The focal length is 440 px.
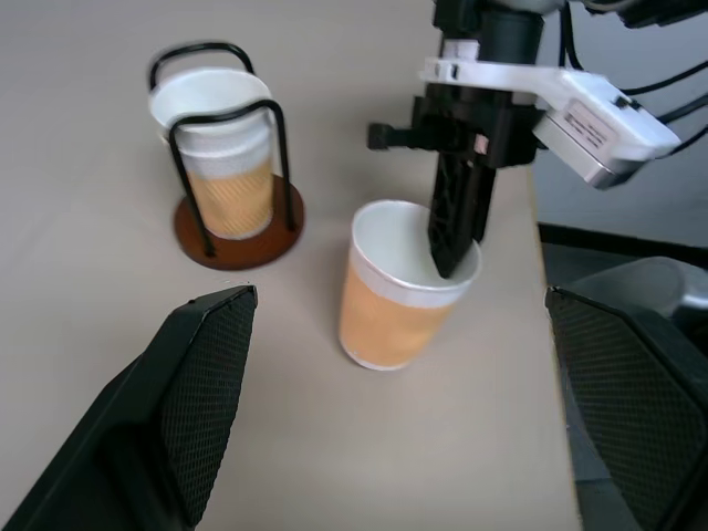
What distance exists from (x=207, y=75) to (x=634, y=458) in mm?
288

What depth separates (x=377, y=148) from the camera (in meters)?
0.218

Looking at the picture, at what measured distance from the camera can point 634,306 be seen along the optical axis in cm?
7.9

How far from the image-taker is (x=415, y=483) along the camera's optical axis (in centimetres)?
24.2

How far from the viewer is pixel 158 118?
24.6 centimetres

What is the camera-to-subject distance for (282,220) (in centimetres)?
33.9

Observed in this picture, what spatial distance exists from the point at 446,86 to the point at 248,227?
0.170m

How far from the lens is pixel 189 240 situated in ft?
1.048

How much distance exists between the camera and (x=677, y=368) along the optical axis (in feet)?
0.211

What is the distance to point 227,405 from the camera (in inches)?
3.30

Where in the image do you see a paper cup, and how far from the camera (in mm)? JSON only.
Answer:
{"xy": [219, 137], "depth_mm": 250}

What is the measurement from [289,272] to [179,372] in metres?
0.254

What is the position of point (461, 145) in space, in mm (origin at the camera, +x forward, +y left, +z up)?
(219, -54, 61)

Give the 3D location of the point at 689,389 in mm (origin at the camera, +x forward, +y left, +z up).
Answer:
(62, -48, -18)

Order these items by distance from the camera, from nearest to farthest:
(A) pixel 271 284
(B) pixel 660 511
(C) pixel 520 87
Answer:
1. (B) pixel 660 511
2. (C) pixel 520 87
3. (A) pixel 271 284

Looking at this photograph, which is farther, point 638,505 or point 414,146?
point 414,146

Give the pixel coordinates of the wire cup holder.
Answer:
[238, 237]

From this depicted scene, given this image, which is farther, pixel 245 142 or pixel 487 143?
pixel 245 142

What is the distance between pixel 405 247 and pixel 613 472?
189 millimetres
